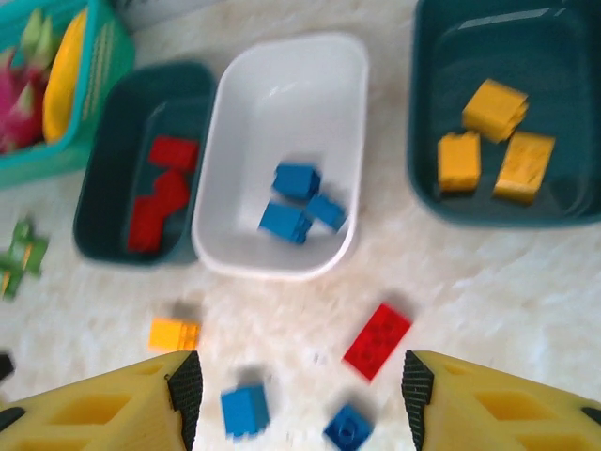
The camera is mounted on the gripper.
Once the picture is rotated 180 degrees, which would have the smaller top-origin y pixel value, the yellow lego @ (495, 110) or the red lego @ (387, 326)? the red lego
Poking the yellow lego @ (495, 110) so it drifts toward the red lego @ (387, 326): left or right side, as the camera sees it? right
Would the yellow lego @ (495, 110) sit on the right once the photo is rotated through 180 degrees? no
